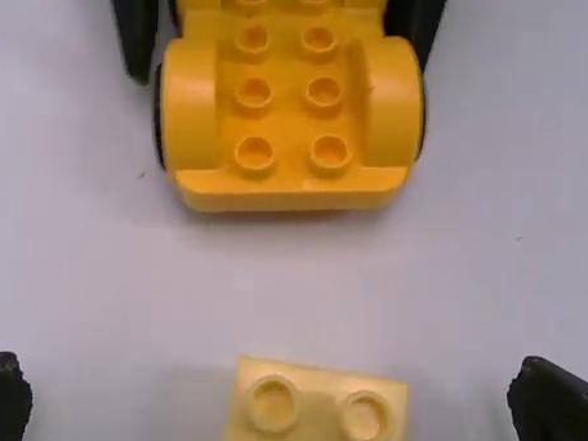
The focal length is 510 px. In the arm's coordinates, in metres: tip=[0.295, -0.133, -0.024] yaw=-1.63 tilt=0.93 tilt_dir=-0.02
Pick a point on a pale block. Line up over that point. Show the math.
Pale block: at (312, 436)
Where the gripper would land: (267, 384)
Gap right in the image ≈ 0.009 m
Gap up in the image ≈ -0.010 m
Image right, in the arm's axes = (cos(yaw), sin(yaw)) = (cos(-1.63), sin(-1.63)) = (-0.059, -0.998)
Image up, in the arm's axes = (-sin(yaw), cos(yaw)) = (0.998, -0.059)
Move = gap right × image right + gap up × image up = 0.009 × (-0.059, -0.998) + (-0.010) × (0.998, -0.059) = (-0.011, -0.008) m
Target = tip + move = (0.295, -0.133) + (-0.011, -0.008) = (0.284, -0.141) m
Distance to move = √((-0.011)² + (-0.008)²) = 0.014 m
Lined up already (within 0.02 m)? 0.014 < 0.02, so yes
